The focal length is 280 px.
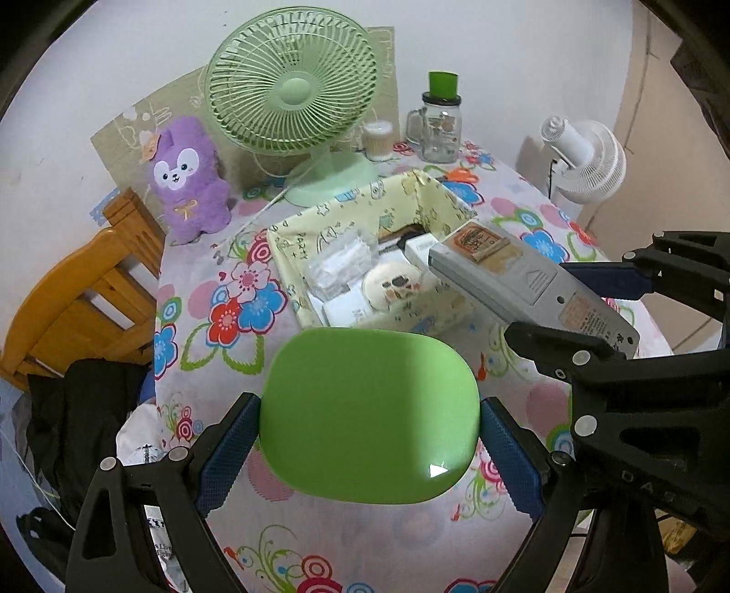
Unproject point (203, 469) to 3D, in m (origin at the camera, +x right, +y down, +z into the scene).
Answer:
(-0.047, 0.044, 0.062)

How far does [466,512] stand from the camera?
0.20 metres

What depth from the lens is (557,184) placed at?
2.042ft

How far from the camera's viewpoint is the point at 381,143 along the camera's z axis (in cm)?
46.1

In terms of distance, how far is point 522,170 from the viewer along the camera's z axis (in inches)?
29.93

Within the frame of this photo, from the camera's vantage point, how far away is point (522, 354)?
0.374ft

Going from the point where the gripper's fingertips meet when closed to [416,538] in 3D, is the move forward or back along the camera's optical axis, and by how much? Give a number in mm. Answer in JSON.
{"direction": "forward", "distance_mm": 65}

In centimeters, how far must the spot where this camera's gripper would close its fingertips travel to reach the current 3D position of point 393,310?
8.8

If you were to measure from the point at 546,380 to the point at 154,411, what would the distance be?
68.3 cm

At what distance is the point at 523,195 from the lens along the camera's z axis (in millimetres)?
418

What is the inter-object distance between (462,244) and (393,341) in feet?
0.21

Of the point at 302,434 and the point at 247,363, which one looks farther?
the point at 247,363

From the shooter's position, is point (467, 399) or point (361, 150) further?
point (361, 150)

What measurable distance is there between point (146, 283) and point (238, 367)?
18.62 inches

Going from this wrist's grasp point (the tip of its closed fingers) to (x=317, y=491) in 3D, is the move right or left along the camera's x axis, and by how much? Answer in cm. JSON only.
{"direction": "left", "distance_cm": 1.9}

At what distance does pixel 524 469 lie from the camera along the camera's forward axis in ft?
0.22

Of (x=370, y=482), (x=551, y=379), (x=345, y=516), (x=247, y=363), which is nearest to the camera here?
(x=370, y=482)

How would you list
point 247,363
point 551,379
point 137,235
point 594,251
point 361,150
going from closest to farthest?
point 551,379 < point 247,363 < point 594,251 < point 137,235 < point 361,150

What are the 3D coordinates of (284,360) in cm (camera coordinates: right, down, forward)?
(-3.5, 1.7, 11.3)

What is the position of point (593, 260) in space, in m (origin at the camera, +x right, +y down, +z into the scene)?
(0.360, -0.093, 0.333)

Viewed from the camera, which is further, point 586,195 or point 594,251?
point 586,195

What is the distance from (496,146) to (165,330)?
91.0 centimetres

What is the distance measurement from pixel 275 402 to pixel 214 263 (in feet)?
1.22

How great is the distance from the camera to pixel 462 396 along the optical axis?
0.11 meters

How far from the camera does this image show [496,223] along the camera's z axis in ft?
1.25

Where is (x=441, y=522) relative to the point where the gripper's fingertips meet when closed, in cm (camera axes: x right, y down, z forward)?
(6.8, 15.3, 7.0)

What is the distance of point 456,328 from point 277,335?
20.4 cm
